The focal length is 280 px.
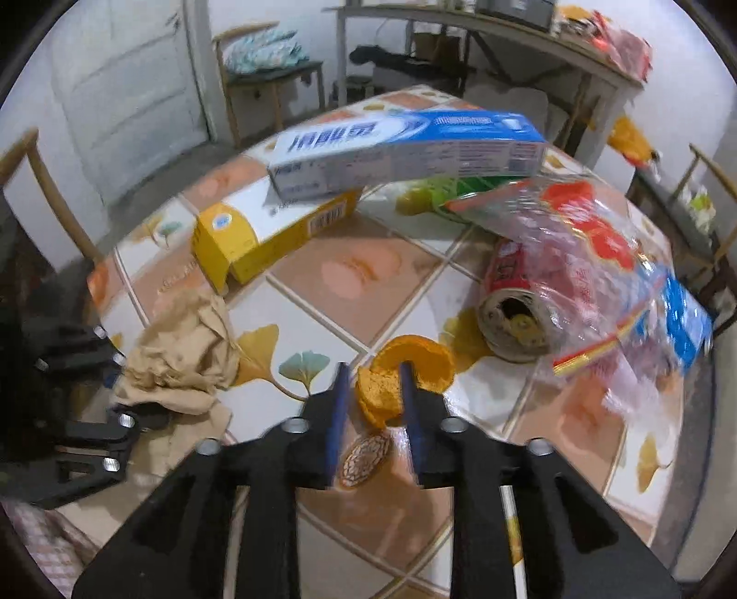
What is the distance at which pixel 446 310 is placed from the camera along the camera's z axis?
19.3cm

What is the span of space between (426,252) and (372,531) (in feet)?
0.65

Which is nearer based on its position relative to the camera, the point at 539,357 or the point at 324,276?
the point at 539,357

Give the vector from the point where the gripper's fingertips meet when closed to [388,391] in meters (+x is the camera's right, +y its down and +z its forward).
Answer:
(0.005, 0.008, 0.009)

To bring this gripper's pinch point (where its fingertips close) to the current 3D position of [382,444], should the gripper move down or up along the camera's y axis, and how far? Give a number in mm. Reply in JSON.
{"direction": "down", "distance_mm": 42}

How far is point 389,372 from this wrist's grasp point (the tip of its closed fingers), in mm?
16

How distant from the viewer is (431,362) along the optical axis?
0.459ft

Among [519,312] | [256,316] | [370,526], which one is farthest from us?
[256,316]

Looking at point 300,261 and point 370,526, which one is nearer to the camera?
point 370,526

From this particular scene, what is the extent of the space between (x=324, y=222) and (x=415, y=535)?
0.23 m

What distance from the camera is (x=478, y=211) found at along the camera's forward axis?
0.514 feet

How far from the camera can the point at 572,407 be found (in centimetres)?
15.4

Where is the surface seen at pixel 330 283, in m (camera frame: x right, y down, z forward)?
(-0.032, -0.014, 0.201)

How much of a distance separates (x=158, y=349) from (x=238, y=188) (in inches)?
7.83

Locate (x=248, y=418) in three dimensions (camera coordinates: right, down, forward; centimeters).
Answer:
(-7.5, 6.8, 14.6)

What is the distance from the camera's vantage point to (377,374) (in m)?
0.14

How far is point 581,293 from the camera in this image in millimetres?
107

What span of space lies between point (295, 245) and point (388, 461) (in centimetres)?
16.6

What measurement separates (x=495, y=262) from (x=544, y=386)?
0.09m

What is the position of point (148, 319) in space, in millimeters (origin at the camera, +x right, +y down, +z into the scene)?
(-181, 13, 173)

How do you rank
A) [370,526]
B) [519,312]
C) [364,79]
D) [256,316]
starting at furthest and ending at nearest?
[364,79] > [256,316] > [519,312] > [370,526]

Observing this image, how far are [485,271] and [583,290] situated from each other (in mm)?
110

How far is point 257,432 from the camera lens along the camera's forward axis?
142 millimetres

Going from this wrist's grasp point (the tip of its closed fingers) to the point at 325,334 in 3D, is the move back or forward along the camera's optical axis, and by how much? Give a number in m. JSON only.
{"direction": "forward", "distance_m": 0.050}

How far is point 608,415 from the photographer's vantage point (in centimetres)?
14.7

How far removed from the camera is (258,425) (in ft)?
0.47
